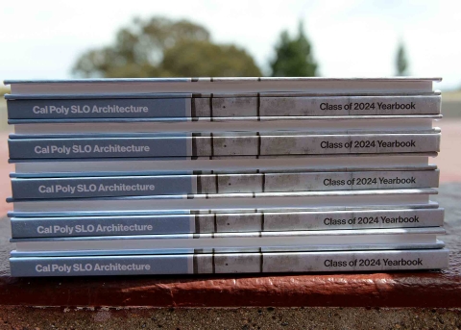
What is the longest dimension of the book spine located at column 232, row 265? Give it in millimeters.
288
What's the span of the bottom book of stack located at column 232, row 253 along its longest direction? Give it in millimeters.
285
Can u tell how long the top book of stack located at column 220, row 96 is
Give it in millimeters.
276
